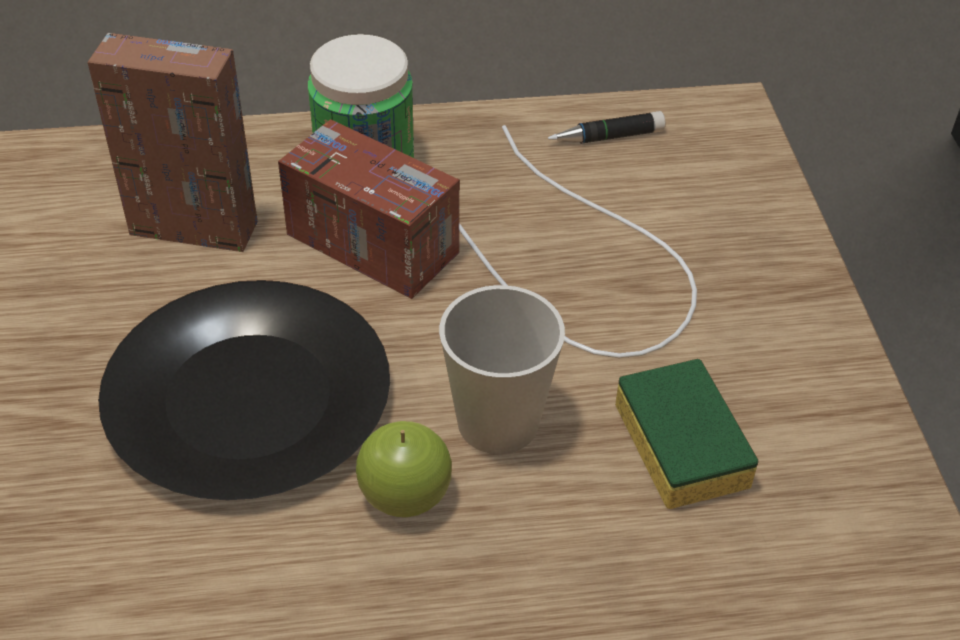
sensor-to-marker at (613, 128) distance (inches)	42.9
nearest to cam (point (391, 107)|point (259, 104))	point (391, 107)
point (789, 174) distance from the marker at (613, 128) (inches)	5.9
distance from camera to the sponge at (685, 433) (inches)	33.4
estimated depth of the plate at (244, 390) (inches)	35.4
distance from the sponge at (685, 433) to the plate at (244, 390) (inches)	11.9
